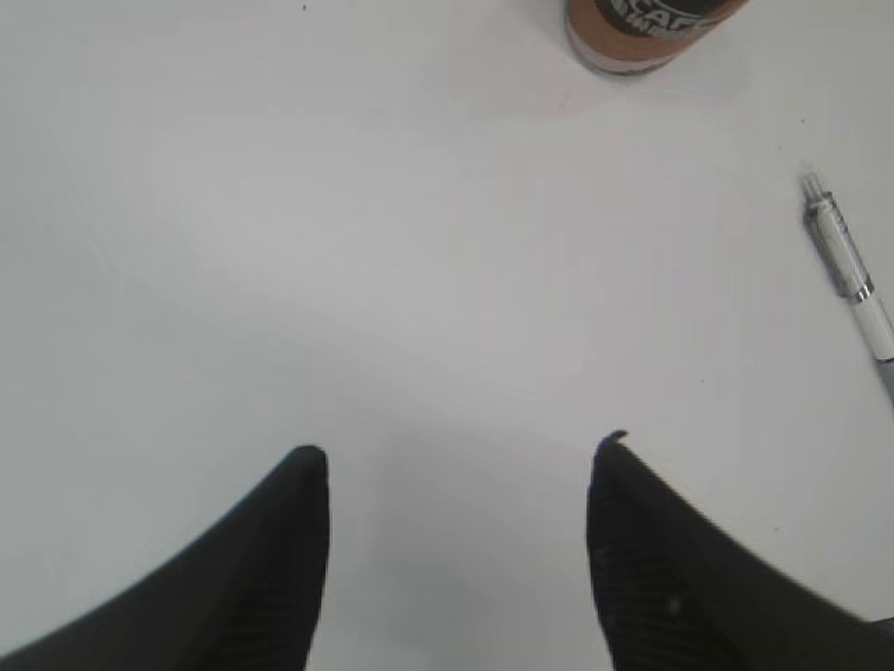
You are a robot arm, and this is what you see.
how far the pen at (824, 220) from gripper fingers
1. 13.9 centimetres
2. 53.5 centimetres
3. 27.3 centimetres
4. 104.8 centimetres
3
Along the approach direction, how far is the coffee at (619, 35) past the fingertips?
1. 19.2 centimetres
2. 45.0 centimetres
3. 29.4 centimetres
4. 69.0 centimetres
1
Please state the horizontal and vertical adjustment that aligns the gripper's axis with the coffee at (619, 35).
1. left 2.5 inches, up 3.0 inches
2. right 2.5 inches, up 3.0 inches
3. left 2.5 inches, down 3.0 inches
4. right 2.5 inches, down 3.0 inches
2
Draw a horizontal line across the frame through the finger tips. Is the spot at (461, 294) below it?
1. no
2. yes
1
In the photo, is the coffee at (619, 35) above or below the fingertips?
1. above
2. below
1
